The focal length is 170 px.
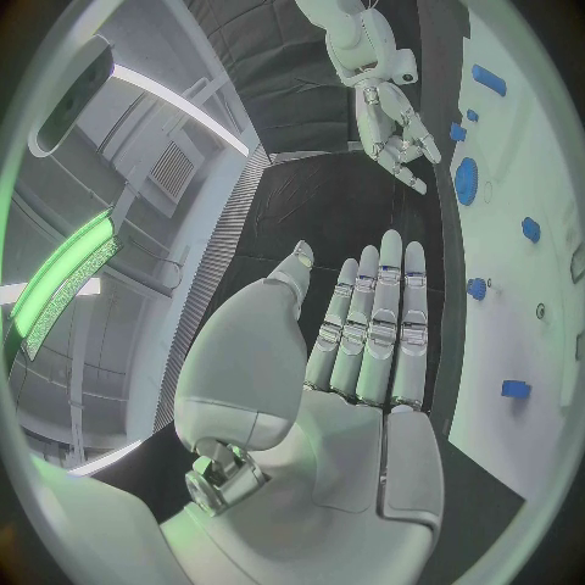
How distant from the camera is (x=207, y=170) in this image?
1.948 m

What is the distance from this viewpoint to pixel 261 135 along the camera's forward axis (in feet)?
3.831

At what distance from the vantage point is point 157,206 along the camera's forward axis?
1.451 metres

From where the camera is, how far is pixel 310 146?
1.161m

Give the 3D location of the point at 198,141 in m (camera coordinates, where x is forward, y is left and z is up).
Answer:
(1.738, 1.384, 1.747)

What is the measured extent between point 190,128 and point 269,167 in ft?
4.853

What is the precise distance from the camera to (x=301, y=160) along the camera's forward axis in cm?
118.9

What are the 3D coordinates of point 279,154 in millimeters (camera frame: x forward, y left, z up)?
(1361, 147, 1077)

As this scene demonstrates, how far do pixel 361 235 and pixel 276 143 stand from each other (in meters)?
1.048

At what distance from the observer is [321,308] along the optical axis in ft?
2.641

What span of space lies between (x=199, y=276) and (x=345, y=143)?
1608mm

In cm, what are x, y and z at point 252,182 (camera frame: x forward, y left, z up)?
(153.3, 43.7, 93.6)

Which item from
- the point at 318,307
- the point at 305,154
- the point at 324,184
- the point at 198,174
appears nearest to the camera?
the point at 318,307

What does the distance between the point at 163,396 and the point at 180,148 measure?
7.452ft

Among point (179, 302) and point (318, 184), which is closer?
point (318, 184)

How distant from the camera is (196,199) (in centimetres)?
183.1

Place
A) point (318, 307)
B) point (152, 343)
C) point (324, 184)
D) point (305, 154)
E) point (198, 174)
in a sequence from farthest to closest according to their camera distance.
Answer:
point (198, 174)
point (152, 343)
point (305, 154)
point (324, 184)
point (318, 307)

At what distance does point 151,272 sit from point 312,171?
2179 mm

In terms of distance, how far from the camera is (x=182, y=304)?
1.435 meters

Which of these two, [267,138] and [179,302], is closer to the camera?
[267,138]

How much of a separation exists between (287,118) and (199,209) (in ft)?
4.539

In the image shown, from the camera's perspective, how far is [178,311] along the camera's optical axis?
143.1 centimetres
